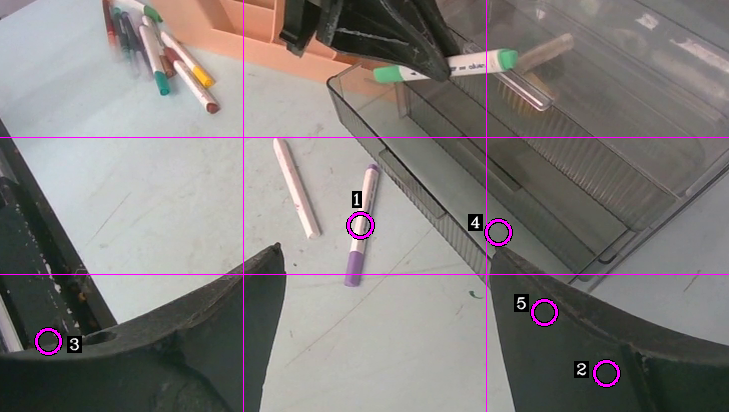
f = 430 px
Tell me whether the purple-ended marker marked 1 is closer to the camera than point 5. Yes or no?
No.
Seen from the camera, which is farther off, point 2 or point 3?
Point 3.
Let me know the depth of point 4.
38.4 cm.
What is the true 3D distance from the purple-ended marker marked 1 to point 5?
30.8 cm.
